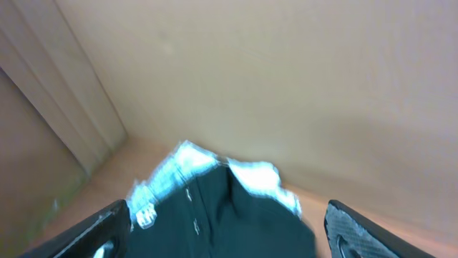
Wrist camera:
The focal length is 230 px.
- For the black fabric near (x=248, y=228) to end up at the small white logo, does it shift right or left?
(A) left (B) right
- A
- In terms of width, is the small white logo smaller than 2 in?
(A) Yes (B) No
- A
